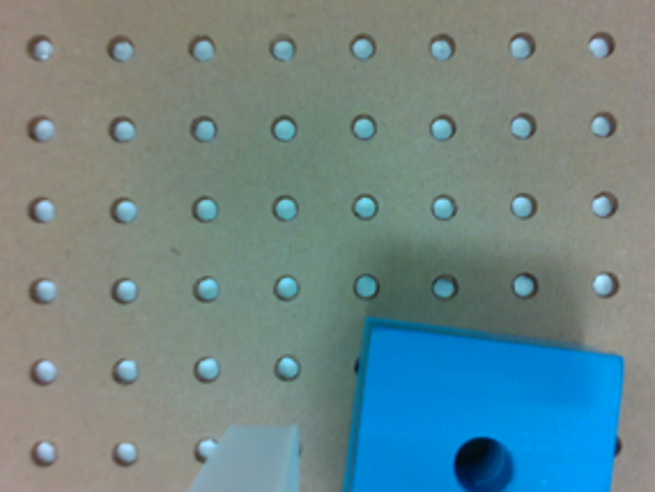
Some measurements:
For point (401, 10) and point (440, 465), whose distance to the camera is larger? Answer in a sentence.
Out of point (401, 10) and point (440, 465), the one further from the camera is point (401, 10).

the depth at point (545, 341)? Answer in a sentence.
Looking through the camera, point (545, 341) is about 22.2 centimeters away.

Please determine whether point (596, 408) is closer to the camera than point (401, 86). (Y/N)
Y

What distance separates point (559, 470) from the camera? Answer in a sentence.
From the look of it, point (559, 470) is 19.3 centimeters from the camera.

